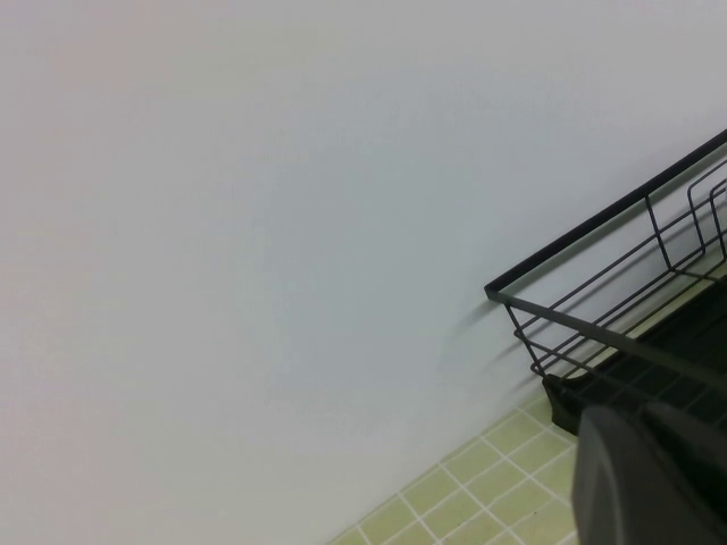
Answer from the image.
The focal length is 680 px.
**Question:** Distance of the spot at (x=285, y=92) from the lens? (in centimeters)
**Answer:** 49.1 centimeters from the camera.

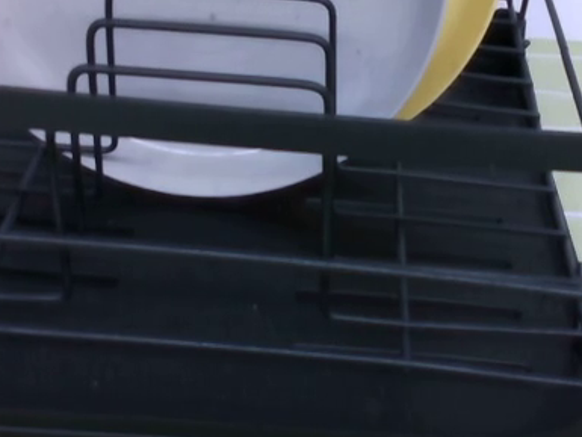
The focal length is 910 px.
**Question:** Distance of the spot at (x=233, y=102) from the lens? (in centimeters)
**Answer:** 36.6 centimeters from the camera.

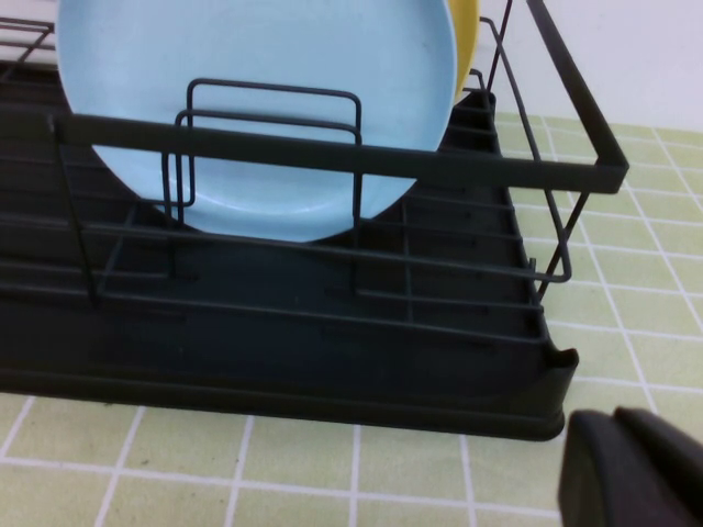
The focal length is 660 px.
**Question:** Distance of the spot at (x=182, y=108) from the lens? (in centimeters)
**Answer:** 34.8 centimeters from the camera.

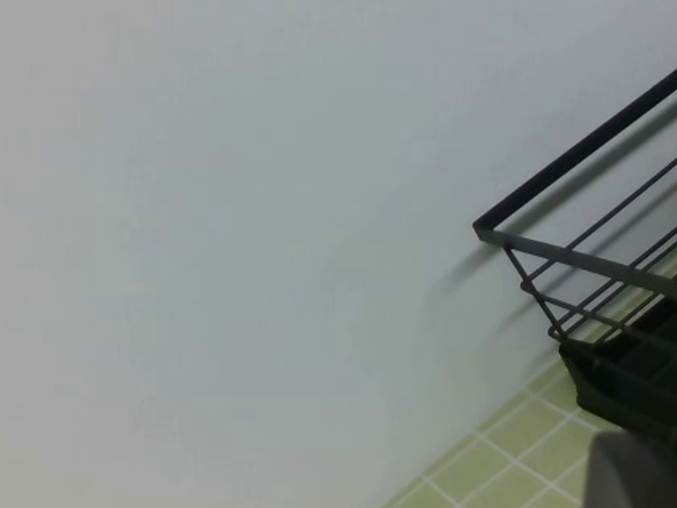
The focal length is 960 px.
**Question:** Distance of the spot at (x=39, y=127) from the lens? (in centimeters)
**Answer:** 47.7 centimeters from the camera.

